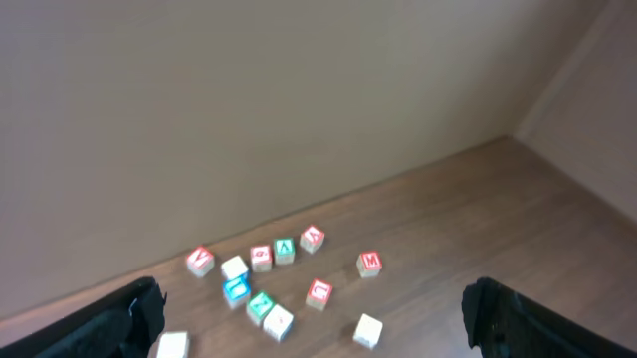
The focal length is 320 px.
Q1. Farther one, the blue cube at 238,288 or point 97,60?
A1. the blue cube at 238,288

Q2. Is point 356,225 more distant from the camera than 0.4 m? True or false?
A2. true

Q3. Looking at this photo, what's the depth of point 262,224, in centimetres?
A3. about 59.1 cm

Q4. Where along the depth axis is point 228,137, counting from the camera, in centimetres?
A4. about 41.6 cm

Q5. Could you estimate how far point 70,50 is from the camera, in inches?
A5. about 10.5 in

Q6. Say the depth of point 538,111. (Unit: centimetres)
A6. about 84.2 cm

